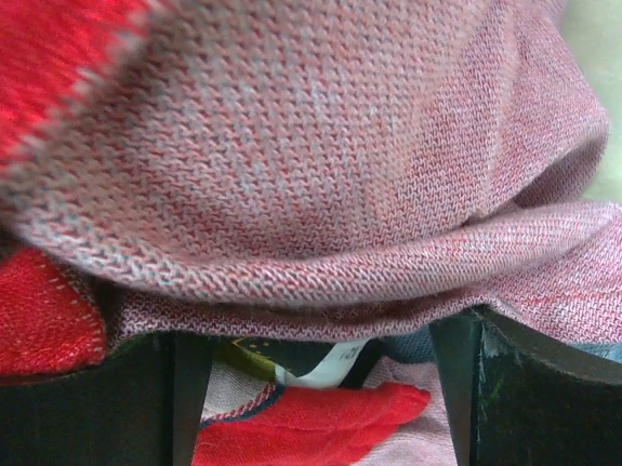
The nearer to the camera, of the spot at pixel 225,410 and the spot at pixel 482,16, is the spot at pixel 482,16.
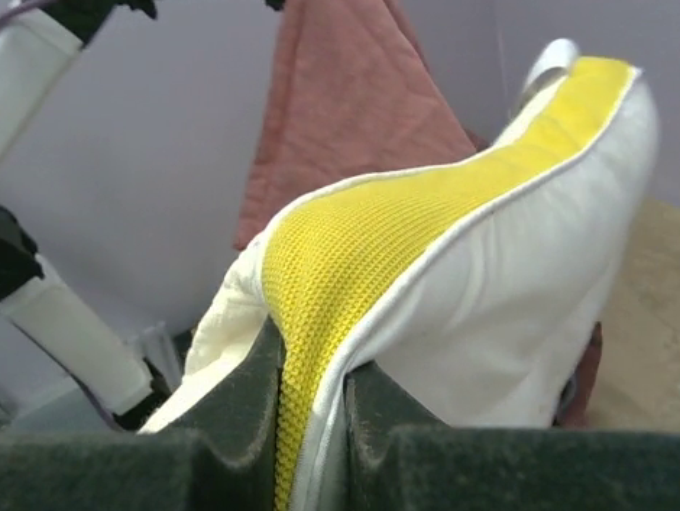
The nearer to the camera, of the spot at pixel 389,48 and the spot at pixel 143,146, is the spot at pixel 389,48.
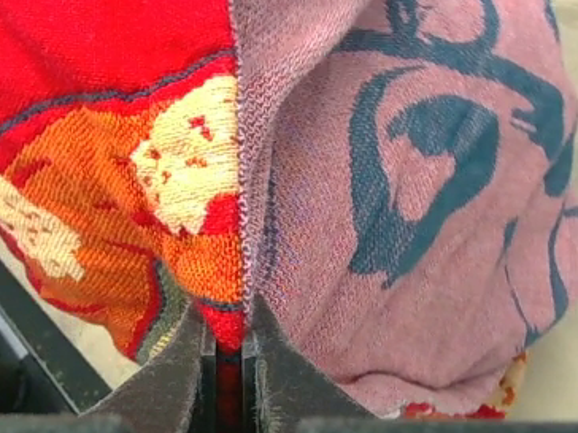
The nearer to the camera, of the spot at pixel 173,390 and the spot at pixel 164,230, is the spot at pixel 173,390.
